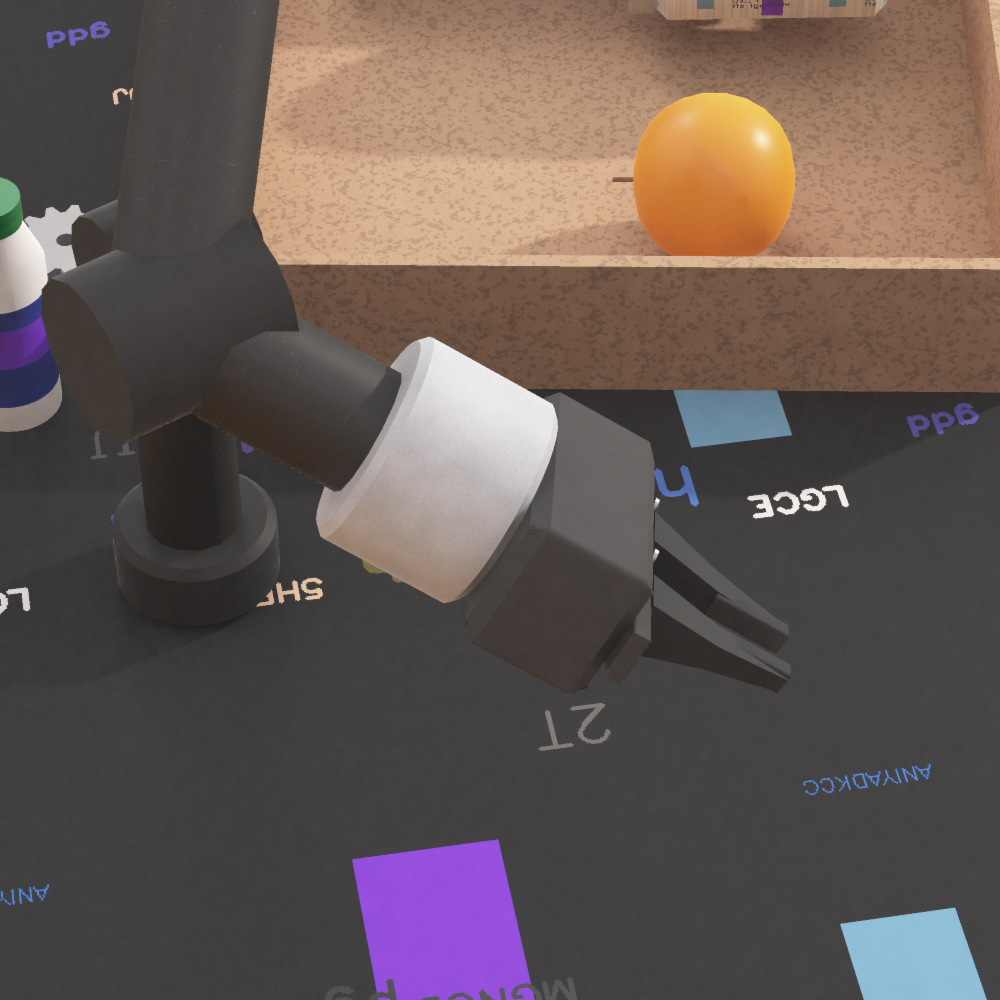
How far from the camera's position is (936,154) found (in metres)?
1.73

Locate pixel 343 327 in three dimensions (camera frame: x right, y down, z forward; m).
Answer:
(-0.072, -0.079, 1.590)

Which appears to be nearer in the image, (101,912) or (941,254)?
(101,912)

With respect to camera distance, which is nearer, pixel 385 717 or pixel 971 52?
pixel 385 717

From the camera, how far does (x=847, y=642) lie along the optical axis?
149.7 cm

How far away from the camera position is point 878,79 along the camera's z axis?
177.8cm

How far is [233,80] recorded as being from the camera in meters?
1.05

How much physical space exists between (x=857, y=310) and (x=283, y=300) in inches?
22.71

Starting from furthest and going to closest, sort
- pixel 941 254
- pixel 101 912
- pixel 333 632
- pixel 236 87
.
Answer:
1. pixel 941 254
2. pixel 333 632
3. pixel 101 912
4. pixel 236 87

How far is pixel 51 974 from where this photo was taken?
1.37 meters

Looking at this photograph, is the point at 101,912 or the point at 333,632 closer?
the point at 101,912

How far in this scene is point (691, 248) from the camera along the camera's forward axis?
1.63 m

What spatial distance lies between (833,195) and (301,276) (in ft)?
0.97

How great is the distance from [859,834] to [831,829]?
0.01 metres

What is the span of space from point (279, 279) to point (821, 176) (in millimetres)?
717

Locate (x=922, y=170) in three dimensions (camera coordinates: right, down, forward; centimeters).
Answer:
(21.1, -16.4, 172.5)

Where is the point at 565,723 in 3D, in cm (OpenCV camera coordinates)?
(2.8, 9.5, 146.4)

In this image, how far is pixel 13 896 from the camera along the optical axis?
139.8cm

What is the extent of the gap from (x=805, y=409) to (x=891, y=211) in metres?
0.15

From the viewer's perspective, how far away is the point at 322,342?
105.8 cm

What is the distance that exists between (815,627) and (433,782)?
0.614ft

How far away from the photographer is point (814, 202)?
5.601 ft

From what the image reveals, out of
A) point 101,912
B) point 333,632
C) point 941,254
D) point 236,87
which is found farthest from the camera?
point 941,254
